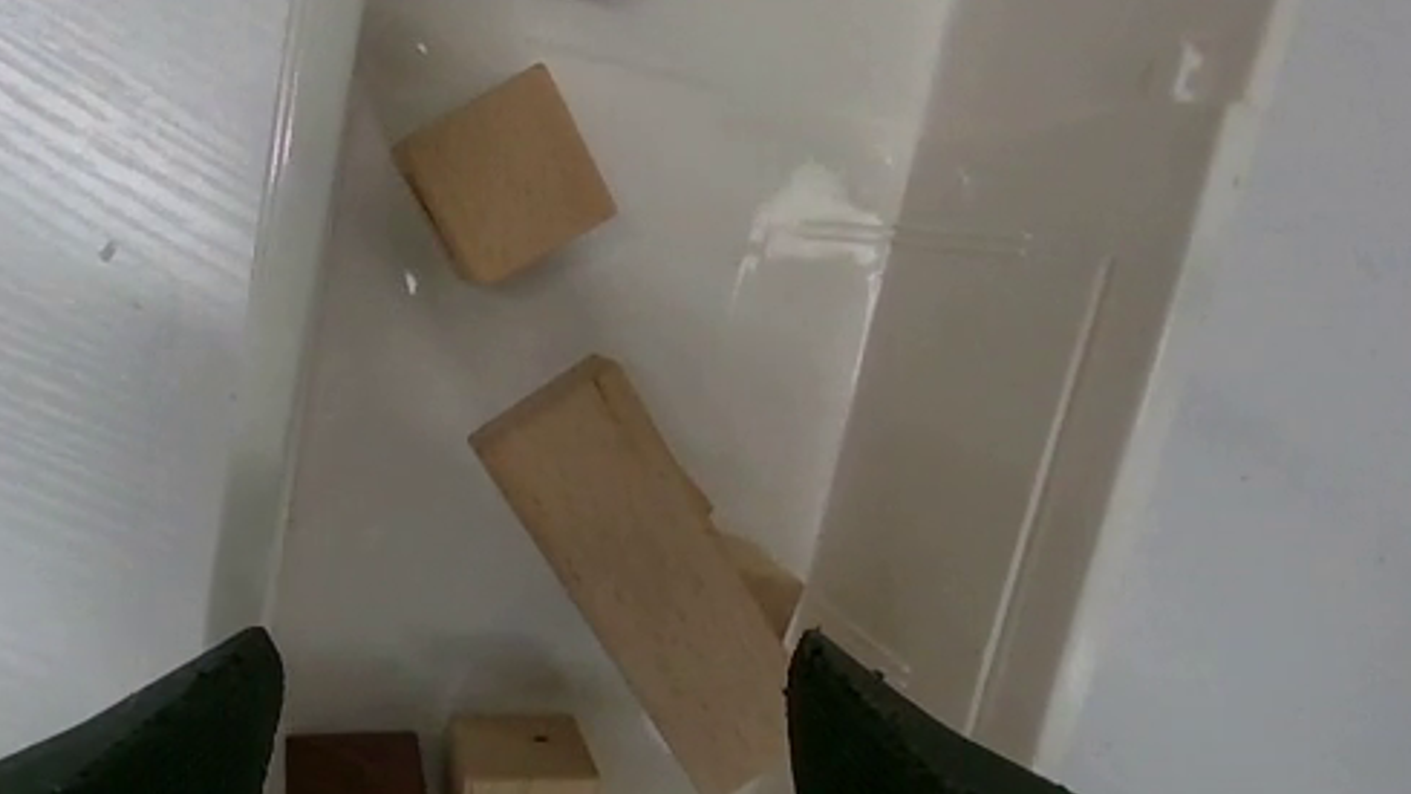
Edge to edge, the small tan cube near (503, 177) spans 31 millimeters.
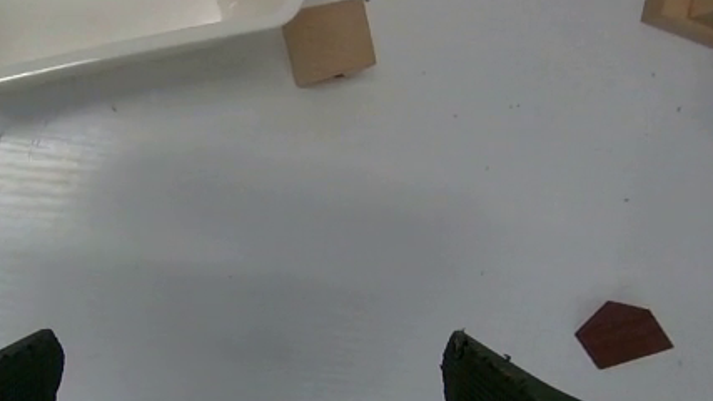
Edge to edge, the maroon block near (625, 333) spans 39 millimeters.
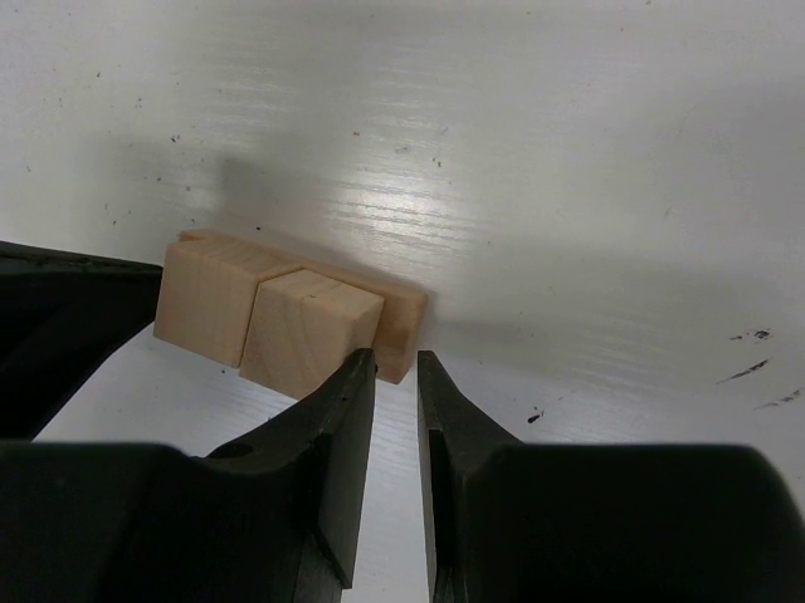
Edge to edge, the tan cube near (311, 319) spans 29 millimeters.
